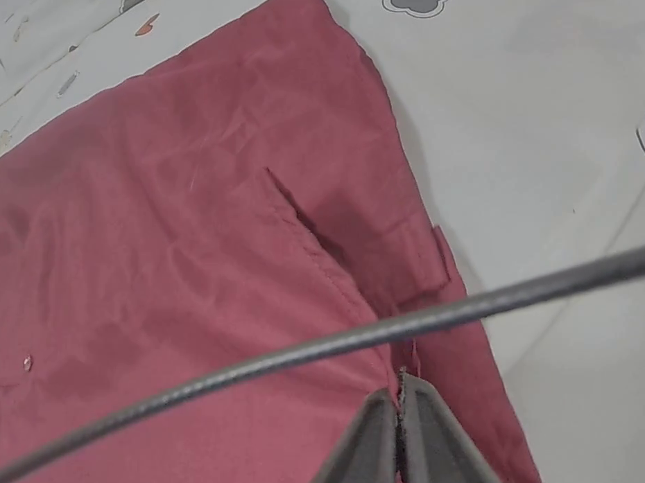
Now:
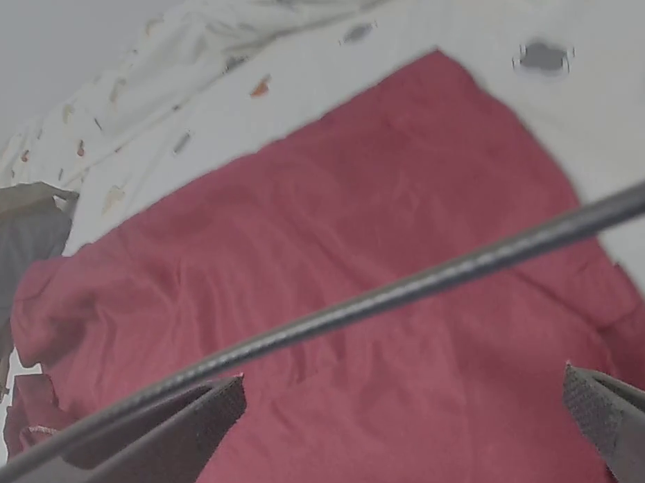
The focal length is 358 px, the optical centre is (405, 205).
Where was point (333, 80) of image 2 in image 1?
[210, 17]
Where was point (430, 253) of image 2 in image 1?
[236, 198]
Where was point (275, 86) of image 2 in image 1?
[158, 25]
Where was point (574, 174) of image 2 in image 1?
[411, 117]
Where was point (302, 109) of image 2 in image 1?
[173, 47]
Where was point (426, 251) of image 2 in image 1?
[234, 196]
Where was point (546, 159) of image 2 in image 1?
[380, 98]
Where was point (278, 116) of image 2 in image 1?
[151, 55]
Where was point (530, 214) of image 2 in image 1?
[346, 158]
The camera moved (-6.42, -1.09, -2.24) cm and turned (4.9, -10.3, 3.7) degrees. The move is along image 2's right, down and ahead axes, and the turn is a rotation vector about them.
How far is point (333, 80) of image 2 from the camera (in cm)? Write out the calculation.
Match in image 1: (210, 17)
Lens distortion: too large to triangulate
Depth by eye ~ 35.3 cm
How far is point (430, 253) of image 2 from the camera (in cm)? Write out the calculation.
Match in image 1: (236, 198)
Lens distortion: too large to triangulate
Depth by eye ~ 19.7 cm
